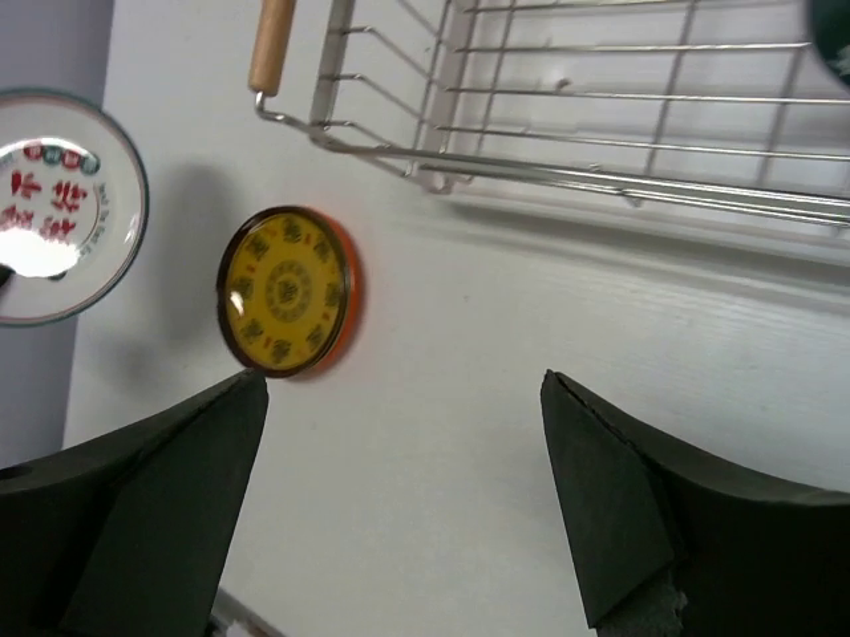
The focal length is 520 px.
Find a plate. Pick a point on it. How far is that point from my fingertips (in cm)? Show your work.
Where the fingertips would meet: pixel (403, 384), depth ≈ 14.9 cm
Plate: pixel (72, 171), depth ≈ 43.3 cm
Forward = object depth - fingertip depth = 43.3 - 14.9 = 28.4 cm
Right of the fingertips ≈ -29.1 cm
Down from the fingertips ≈ -14.7 cm
Distance = √(forward² + right² + down²) = √(28.4² + (-29.1)² + (-14.7)²) = 43.2 cm
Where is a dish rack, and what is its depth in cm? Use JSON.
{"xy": [678, 113], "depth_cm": 30.4}
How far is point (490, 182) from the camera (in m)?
0.375
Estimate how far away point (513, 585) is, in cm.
36.4
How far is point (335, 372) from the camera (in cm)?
45.4
